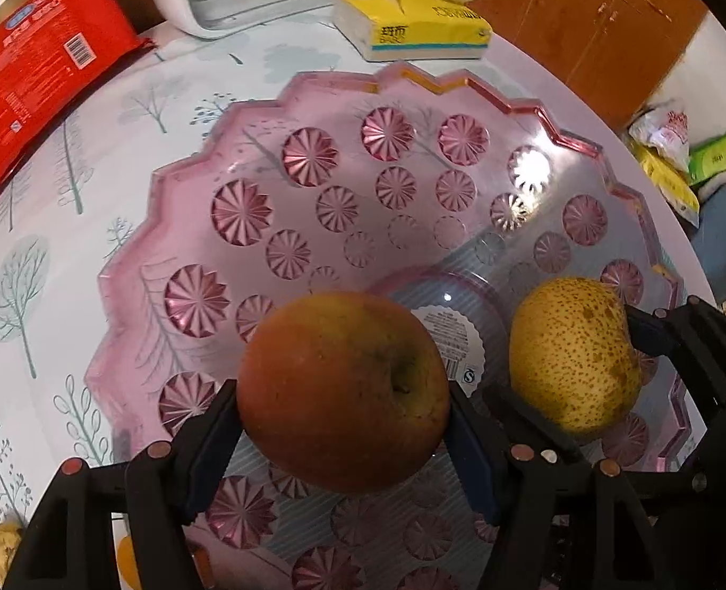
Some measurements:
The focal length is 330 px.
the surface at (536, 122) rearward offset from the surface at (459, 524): 30 mm
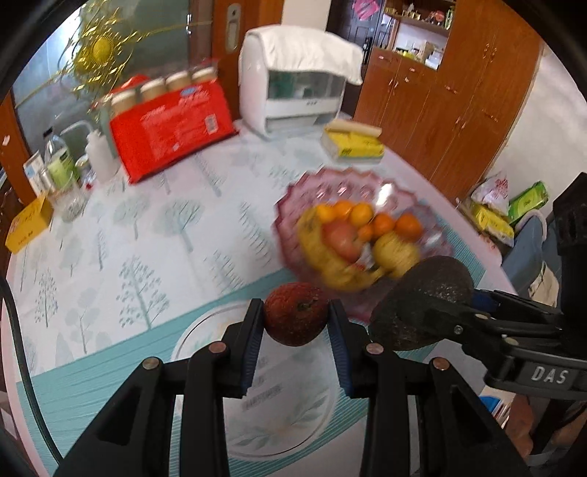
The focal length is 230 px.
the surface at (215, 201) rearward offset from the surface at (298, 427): 182 mm
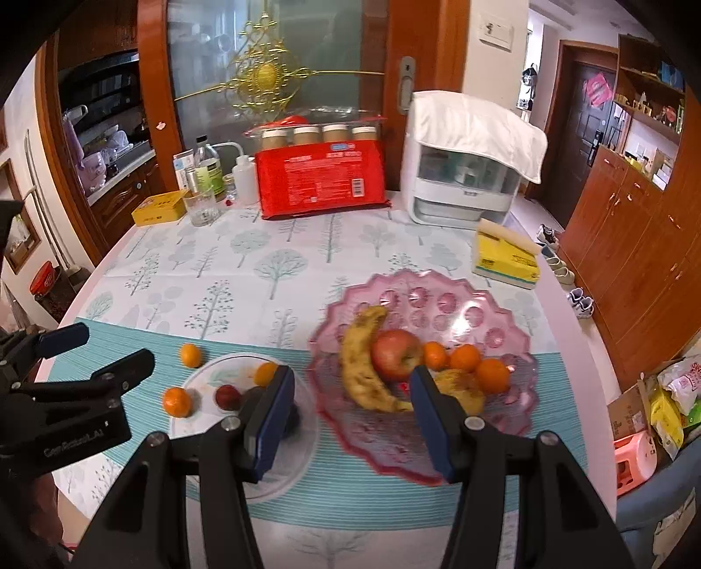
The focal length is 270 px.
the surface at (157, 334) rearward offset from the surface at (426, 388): 263 mm
